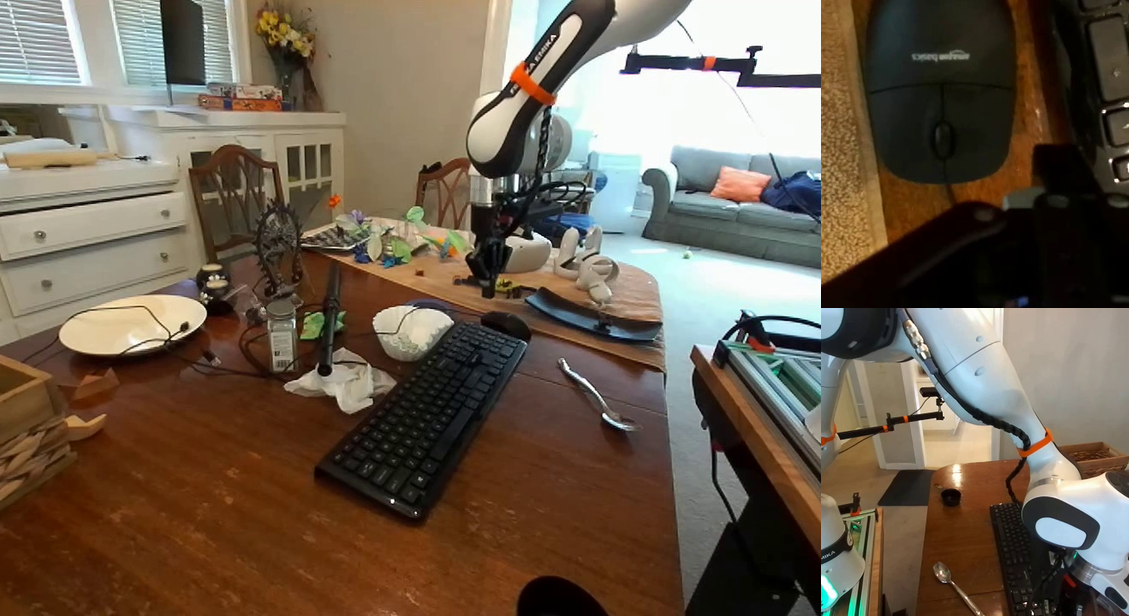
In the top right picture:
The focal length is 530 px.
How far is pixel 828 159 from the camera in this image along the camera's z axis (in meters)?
0.233

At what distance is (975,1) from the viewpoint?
200 mm

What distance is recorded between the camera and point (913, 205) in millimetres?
241

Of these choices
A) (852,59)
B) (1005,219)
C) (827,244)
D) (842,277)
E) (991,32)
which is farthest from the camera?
(827,244)

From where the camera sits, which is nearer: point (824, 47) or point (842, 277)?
point (842, 277)

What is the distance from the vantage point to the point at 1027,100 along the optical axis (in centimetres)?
23.5

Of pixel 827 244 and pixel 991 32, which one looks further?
pixel 827 244

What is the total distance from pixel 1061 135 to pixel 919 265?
14.9 cm

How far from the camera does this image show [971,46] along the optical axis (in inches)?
7.88

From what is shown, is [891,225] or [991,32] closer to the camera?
[991,32]

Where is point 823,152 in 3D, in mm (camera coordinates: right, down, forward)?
(-67, -1, 232)

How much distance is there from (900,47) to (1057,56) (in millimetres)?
67

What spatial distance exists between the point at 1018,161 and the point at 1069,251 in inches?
5.50

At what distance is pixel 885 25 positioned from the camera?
0.655 feet

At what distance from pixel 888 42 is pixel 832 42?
0.033 meters

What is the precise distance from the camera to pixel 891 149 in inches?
8.61

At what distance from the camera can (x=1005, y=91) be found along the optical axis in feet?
0.691

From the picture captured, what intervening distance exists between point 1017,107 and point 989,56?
0.039 meters

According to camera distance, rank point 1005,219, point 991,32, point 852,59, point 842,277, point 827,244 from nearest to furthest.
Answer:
point 842,277 → point 1005,219 → point 991,32 → point 852,59 → point 827,244

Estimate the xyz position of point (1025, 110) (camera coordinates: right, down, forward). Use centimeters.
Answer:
(2.3, -1.9, 23.6)

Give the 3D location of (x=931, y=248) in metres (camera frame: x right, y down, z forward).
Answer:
(-0.009, 0.019, 0.108)

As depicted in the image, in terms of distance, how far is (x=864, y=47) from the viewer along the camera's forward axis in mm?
222
